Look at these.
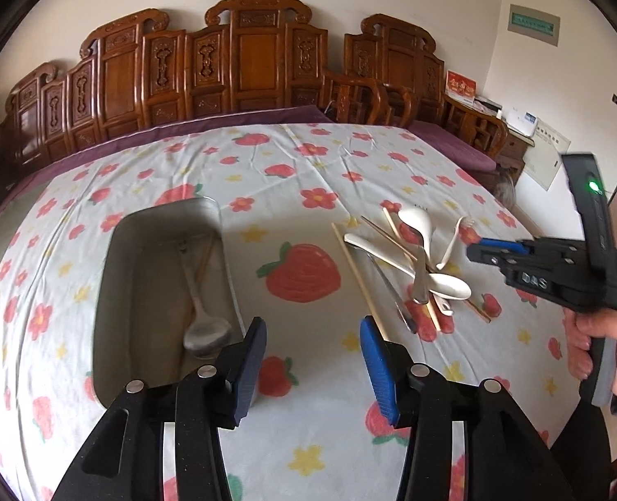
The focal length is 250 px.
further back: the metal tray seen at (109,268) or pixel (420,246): Pixel (420,246)
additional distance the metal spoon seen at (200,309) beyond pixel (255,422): 2.3in
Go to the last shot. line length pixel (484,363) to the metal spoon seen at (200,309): 11.1in
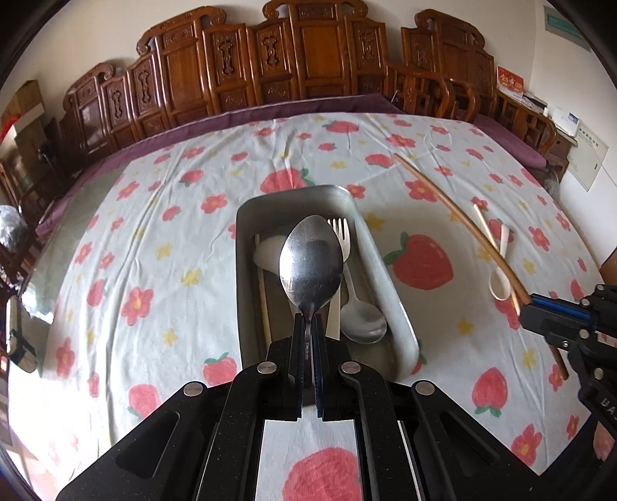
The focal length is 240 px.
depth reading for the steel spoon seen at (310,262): 4.4in
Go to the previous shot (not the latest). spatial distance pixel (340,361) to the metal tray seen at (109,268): 8.8in
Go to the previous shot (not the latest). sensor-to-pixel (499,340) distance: 8.2in
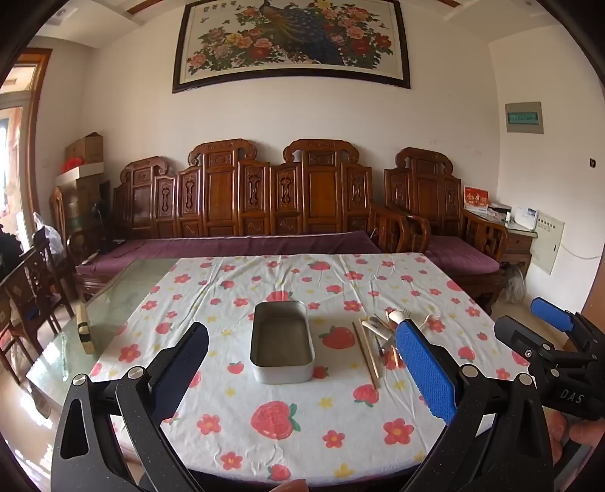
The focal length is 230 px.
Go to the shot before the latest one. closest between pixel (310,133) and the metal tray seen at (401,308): The metal tray seen at (401,308)
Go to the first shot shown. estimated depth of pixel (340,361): 7.6in
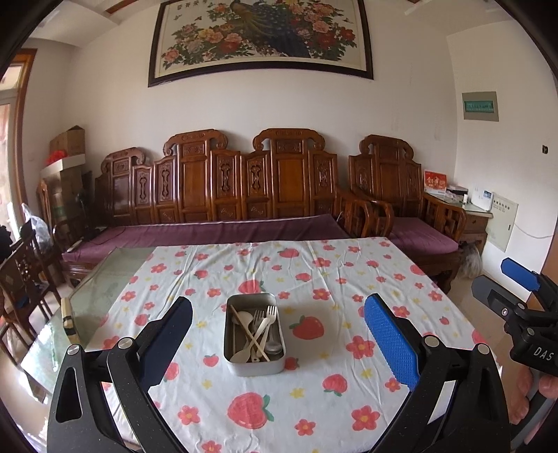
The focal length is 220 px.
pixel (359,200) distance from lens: 42.5in
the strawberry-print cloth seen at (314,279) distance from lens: 26.2in
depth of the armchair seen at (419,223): 53.2in
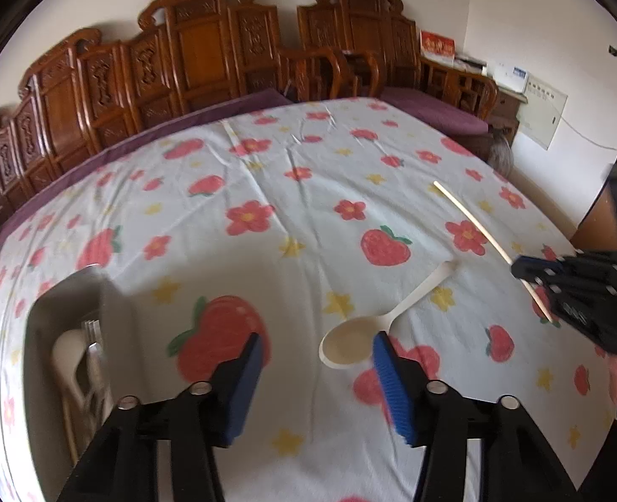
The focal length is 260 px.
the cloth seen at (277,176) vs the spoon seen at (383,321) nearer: The spoon
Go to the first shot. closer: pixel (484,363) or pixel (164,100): Pixel (484,363)
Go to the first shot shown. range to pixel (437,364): 7.5in
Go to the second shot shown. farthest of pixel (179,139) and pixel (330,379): Pixel (179,139)
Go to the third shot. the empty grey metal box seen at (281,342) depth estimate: 19.6in
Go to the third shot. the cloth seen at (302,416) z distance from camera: 12.8in
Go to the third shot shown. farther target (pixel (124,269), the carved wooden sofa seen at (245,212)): The carved wooden sofa seen at (245,212)
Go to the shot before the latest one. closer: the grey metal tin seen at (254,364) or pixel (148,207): The grey metal tin seen at (254,364)
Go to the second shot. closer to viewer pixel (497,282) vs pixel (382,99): Pixel (497,282)
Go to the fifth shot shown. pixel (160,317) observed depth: 7.6in
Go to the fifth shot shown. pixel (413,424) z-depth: 2.4in
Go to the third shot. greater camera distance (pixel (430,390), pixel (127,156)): Pixel (127,156)
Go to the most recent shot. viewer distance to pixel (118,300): 6.7in
